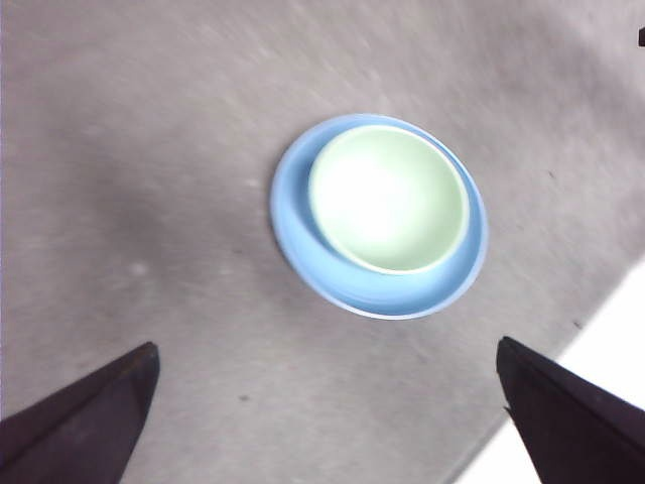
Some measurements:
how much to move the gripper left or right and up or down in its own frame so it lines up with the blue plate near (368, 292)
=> right: 0.033 meters, then down: 0.114 meters
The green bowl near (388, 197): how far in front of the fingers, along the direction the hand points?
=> about 0.335 meters
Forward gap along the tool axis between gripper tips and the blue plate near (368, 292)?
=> about 0.261 meters
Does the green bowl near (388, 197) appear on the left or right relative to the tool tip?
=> right
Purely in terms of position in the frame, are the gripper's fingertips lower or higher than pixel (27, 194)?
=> lower
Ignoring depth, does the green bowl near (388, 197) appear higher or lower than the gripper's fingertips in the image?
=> higher
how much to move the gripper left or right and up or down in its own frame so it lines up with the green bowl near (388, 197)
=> right: 0.057 meters, then down: 0.045 meters
